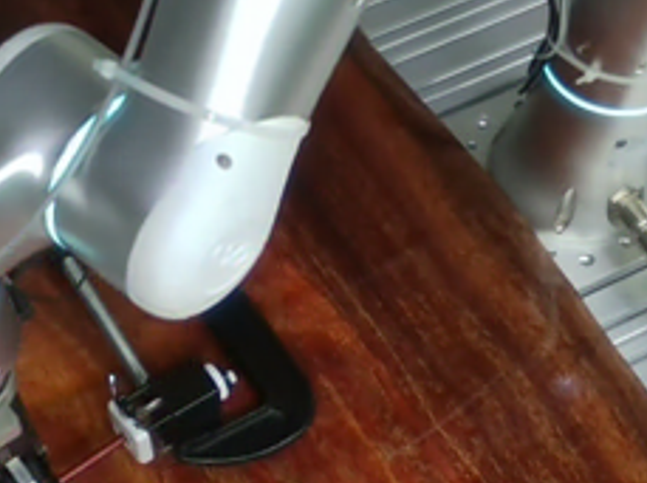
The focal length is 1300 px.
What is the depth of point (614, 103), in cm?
106.7
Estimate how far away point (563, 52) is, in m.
1.060
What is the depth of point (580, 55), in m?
1.044
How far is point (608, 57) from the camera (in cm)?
102.9
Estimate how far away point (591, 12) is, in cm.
100.9
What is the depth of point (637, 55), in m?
1.019
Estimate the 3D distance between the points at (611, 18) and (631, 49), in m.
0.032
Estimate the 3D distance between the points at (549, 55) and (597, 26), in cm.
7.5
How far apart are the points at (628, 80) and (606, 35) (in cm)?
4.8
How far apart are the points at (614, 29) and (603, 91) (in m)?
0.065
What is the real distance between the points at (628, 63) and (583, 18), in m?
0.051
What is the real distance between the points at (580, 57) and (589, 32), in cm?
2.7
